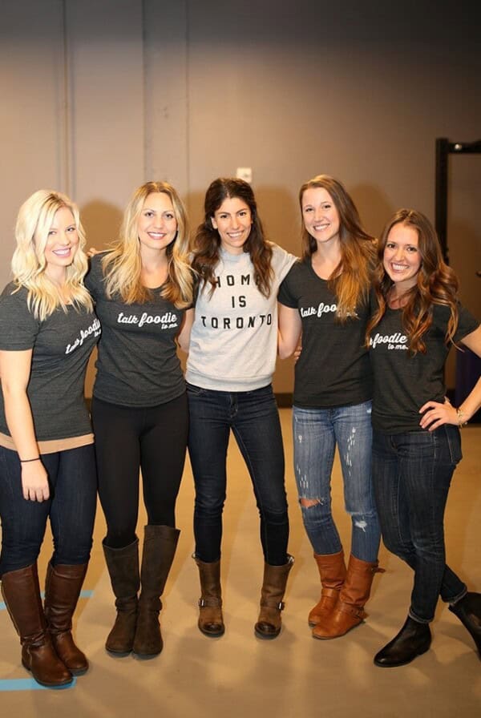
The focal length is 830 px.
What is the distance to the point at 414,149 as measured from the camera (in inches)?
266

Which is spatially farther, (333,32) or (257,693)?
(333,32)

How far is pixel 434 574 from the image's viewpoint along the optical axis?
259cm

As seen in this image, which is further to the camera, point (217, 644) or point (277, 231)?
point (277, 231)

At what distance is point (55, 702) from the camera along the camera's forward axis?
2.45 metres

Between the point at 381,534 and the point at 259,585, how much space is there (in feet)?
2.18

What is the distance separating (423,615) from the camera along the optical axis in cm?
267

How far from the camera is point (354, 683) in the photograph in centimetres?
255

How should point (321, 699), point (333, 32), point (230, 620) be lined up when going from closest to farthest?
point (321, 699), point (230, 620), point (333, 32)

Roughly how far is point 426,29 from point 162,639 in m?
5.53

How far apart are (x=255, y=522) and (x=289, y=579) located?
68 centimetres

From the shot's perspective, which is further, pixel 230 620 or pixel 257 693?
pixel 230 620

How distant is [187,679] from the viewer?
2584mm

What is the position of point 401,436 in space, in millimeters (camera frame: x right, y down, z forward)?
(495, 238, 2557)

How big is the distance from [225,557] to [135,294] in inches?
58.2

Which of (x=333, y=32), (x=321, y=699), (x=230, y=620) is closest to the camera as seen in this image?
(x=321, y=699)

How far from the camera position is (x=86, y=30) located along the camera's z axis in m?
6.26

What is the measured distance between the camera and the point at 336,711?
7.88 ft

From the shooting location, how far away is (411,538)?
8.60 ft

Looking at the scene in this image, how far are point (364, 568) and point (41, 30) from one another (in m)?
5.03

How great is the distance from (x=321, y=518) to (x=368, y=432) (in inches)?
14.7

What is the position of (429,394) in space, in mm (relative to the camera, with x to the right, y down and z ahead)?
(581, 110, 2553)

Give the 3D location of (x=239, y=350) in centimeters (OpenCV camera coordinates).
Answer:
(0, -3, 277)
